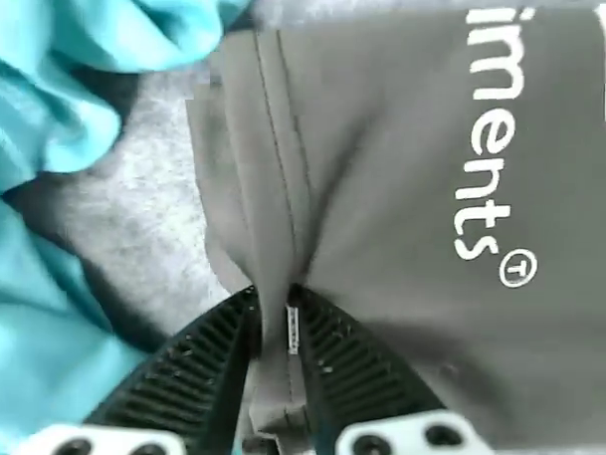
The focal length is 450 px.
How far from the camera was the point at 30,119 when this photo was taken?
130 millimetres

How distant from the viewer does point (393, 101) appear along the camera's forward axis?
128 mm

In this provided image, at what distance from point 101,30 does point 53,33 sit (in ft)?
0.040

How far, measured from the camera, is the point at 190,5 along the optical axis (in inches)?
4.84

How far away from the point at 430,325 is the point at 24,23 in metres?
0.140

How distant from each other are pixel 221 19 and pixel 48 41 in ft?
0.149

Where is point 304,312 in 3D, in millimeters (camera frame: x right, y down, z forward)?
(1, 22, 118)

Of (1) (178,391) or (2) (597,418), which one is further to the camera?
(2) (597,418)

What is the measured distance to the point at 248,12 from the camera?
0.136 meters

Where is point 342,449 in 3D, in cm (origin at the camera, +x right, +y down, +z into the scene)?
(0.6, 3.5, 7.2)

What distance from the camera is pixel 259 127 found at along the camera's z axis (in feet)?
0.413

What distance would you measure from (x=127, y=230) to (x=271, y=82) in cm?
7.4

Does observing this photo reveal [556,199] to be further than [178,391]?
Yes

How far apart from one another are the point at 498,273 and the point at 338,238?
51 mm

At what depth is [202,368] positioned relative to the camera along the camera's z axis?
9.4 centimetres

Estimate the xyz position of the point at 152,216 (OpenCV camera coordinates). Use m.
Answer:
(-0.052, -0.004, 0.155)

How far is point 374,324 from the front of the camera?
146 millimetres

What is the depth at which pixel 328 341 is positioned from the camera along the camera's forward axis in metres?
0.104

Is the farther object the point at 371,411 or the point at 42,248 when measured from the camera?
the point at 42,248

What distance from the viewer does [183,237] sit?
15.7 cm

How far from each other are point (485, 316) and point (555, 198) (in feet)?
0.137
